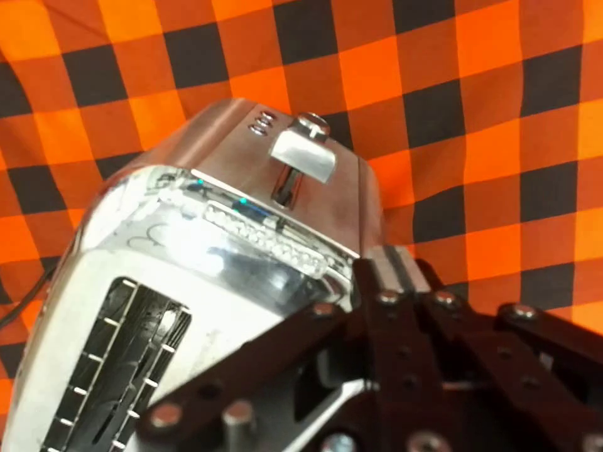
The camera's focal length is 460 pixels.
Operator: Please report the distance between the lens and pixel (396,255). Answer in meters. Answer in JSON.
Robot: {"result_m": 0.160}
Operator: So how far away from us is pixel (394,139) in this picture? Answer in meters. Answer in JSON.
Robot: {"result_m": 0.354}
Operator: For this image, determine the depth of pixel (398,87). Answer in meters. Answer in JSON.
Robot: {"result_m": 0.340}
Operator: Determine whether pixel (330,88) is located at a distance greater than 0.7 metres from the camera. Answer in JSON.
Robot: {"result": false}
